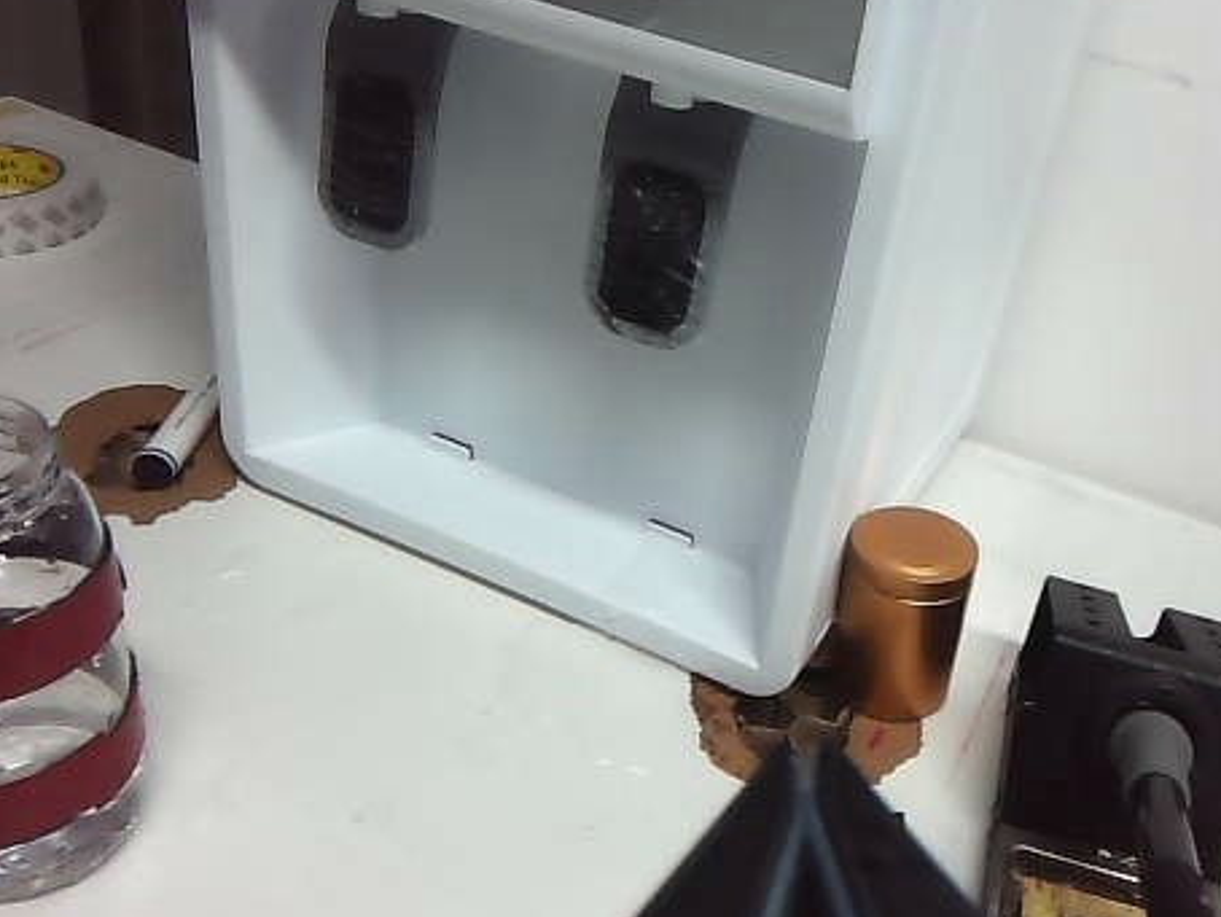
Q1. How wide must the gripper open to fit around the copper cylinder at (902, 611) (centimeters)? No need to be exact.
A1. 4 cm

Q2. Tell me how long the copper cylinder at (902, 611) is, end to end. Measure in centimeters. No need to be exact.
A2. 8 cm

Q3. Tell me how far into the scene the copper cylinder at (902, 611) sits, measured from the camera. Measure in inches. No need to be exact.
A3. 16 in

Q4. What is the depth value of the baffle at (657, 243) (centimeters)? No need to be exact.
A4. 37 cm

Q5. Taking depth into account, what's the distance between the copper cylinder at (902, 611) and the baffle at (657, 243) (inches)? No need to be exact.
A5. 6 in

